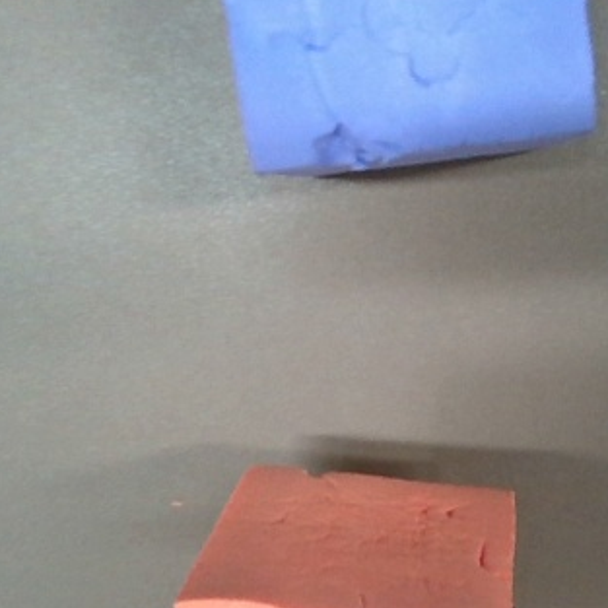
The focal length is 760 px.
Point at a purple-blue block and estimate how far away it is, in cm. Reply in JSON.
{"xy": [403, 37], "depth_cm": 12.5}
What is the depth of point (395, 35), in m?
0.12
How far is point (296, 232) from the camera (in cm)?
19.5
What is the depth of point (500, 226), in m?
0.19
